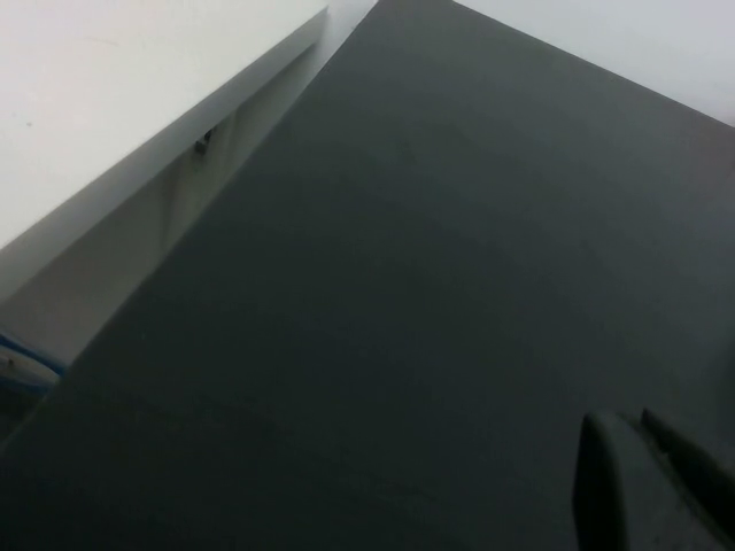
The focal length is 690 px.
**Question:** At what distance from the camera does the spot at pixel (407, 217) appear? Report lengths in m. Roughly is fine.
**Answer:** roughly 0.33 metres

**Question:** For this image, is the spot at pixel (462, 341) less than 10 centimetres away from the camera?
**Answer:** no

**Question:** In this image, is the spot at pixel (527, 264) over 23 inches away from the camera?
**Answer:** no

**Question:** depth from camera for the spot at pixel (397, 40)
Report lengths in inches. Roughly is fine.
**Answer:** roughly 20 inches

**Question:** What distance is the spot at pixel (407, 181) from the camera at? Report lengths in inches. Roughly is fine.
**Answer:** roughly 14 inches

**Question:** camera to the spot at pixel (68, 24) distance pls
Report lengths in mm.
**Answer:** roughly 398 millimetres

